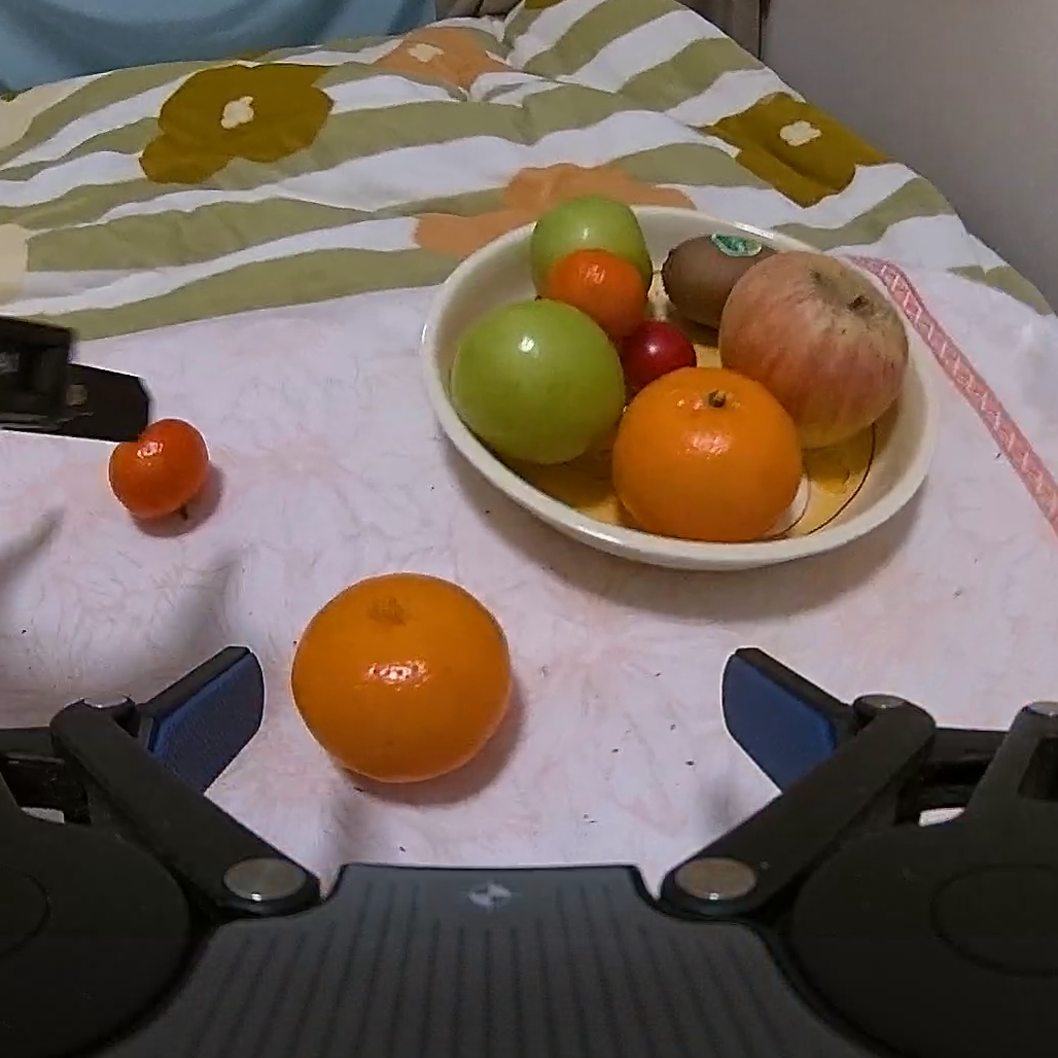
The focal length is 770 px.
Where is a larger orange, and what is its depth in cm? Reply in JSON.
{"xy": [400, 674], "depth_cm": 18.5}
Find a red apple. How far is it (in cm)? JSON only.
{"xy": [815, 340], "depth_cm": 23.2}
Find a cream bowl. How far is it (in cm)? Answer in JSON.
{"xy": [903, 482], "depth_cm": 22.9}
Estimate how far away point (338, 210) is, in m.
0.744
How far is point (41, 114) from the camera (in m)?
0.931
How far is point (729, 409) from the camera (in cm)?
22.4
